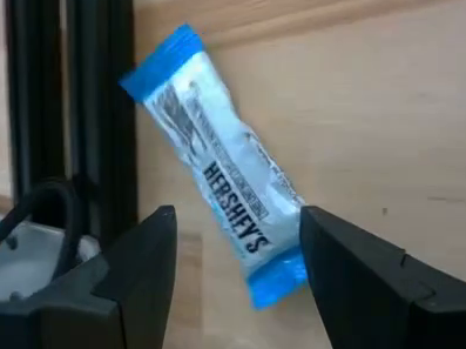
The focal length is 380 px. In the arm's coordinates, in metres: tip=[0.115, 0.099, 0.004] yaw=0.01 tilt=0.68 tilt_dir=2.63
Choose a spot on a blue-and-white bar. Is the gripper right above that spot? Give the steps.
Blue-and-white bar: pixel (216, 185)
Spot straight below the gripper: (264, 213)
Gap right in the image ≈ -0.019 m
Gap up in the image ≈ 0.007 m
Image right, in the arm's axes = (cos(yaw), sin(yaw)) = (cos(0.01), sin(0.01)) = (1.000, 0.010)
Image up, in the arm's axes = (-sin(yaw), cos(yaw)) = (-0.010, 1.000)
Move = gap right * image right + gap up * image up = -0.019 * (1.000, 0.010) + 0.007 * (-0.010, 1.000) = (-0.019, 0.007) m
Target = tip + move = (0.115, 0.099) + (-0.019, 0.007) = (0.096, 0.106) m
Length of the move = sqrt((-0.019)^2 + 0.007^2) = 0.02025 m
Lined up (within 0.02 m)? 0.02025 >= 0.02, so no
